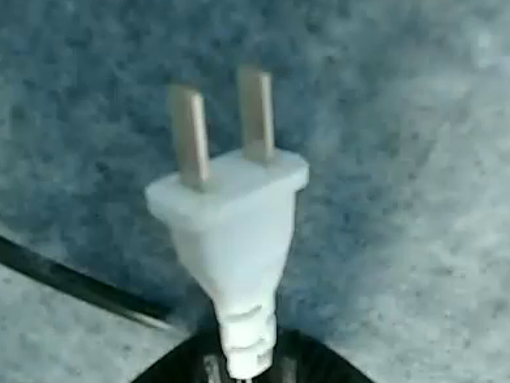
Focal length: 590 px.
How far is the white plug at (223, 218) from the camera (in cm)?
9.2
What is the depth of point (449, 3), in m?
0.082
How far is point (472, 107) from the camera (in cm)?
8.9
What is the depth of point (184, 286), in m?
0.112
